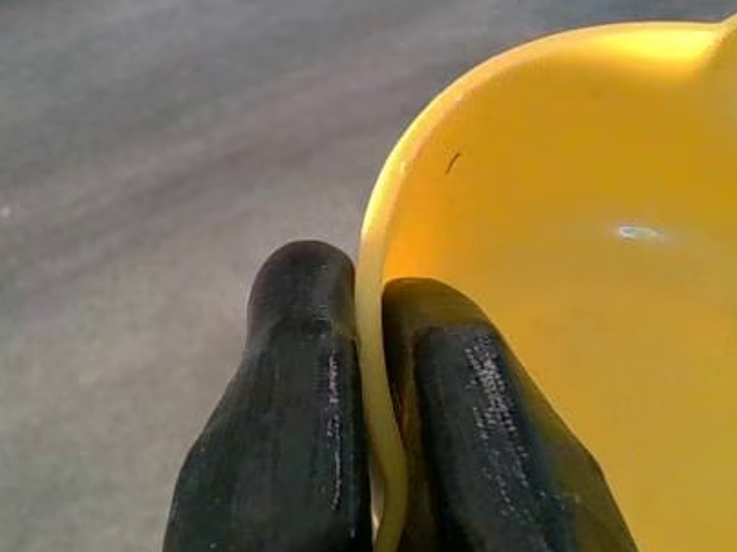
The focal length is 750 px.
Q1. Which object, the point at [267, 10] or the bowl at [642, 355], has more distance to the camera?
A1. point at [267, 10]

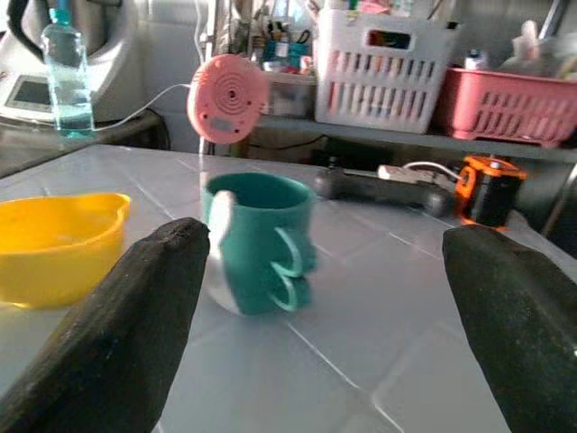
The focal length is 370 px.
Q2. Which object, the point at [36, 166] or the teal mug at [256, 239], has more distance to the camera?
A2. point at [36, 166]

